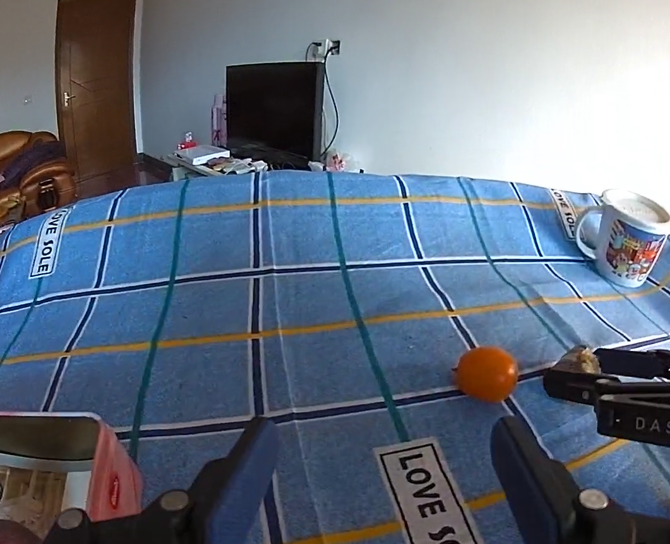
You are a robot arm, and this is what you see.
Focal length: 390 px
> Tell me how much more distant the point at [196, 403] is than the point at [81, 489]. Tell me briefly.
The point at [196, 403] is 6.2cm farther back.
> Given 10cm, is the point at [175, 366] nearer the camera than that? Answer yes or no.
no
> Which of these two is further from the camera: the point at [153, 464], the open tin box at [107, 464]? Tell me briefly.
The more distant is the point at [153, 464].
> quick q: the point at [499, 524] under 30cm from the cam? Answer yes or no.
yes
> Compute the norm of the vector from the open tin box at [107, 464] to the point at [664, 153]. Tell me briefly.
Estimated: 126.6cm.
